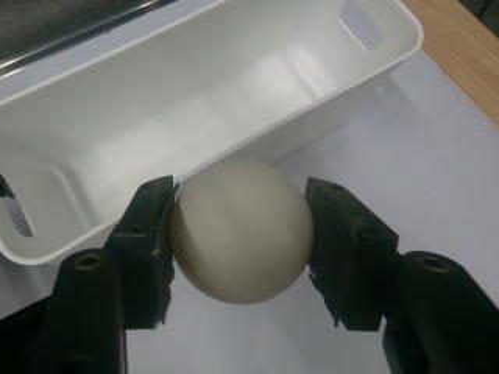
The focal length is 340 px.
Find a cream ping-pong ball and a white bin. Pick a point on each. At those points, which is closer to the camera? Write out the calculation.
Cream ping-pong ball: pixel (240, 229), depth ≈ 8.6 cm
White bin: pixel (236, 81), depth ≈ 30.4 cm
Compare the depths: 8.6 < 30.4
Answer: cream ping-pong ball
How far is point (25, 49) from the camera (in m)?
1.137
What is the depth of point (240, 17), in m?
0.242
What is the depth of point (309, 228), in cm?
9.1
